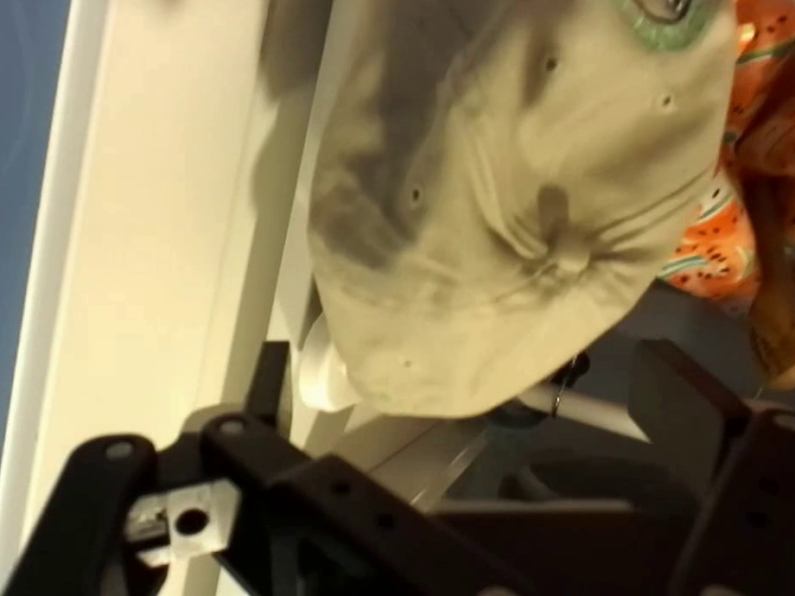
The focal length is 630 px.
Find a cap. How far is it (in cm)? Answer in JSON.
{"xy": [523, 135], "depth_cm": 21.5}
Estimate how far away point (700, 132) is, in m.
0.220
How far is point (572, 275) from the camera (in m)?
0.219
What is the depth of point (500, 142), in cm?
21.4
